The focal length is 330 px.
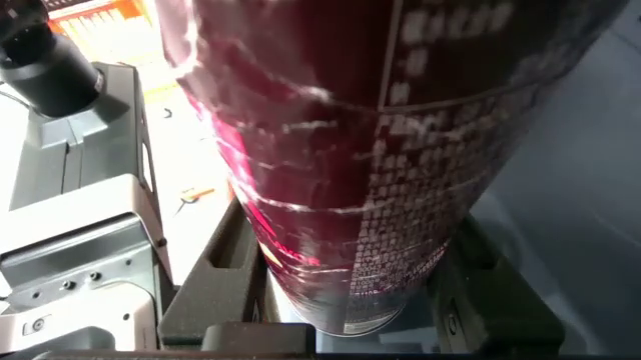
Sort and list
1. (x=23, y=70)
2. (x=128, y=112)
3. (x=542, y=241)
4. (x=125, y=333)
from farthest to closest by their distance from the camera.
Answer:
1. (x=128, y=112)
2. (x=23, y=70)
3. (x=125, y=333)
4. (x=542, y=241)

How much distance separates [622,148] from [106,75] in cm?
54.2

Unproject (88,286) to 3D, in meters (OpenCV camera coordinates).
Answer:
(-0.224, 0.106, 0.316)

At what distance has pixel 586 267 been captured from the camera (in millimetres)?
180

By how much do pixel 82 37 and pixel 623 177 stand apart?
837mm

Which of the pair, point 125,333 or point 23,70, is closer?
point 125,333

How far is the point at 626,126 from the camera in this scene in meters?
0.22

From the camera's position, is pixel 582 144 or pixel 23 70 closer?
pixel 582 144

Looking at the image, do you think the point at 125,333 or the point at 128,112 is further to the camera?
the point at 128,112

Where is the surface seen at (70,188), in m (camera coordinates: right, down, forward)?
(-0.265, 0.012, 0.347)

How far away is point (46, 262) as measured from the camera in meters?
0.31

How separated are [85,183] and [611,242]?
0.45 meters

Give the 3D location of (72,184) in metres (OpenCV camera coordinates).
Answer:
(-0.265, 0.008, 0.350)

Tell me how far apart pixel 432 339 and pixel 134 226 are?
30.1 cm

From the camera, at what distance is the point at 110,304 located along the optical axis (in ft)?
0.99

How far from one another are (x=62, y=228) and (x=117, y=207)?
0.05 m

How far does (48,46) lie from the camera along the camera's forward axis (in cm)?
35.4

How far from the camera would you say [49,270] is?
314 millimetres

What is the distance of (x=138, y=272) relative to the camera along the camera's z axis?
331mm

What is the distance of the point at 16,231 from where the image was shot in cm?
30.7

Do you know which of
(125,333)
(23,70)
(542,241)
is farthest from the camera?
(23,70)

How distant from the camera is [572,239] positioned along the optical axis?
0.618 ft

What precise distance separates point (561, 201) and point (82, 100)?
0.48 meters
